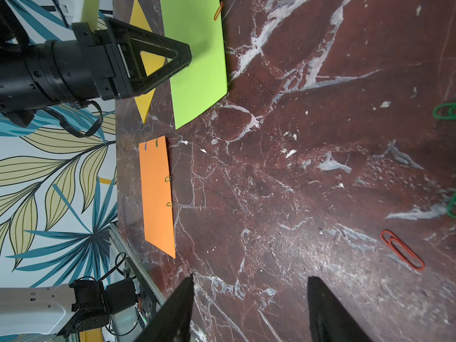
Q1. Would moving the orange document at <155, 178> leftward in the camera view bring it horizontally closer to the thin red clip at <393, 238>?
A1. No

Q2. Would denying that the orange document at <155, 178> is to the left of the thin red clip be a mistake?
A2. Yes

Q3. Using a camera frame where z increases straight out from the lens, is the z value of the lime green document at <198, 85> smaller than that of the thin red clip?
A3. No

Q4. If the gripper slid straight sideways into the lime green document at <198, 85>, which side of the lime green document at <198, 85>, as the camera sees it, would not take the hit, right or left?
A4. Left

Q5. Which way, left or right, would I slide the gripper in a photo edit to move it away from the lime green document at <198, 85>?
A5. Right

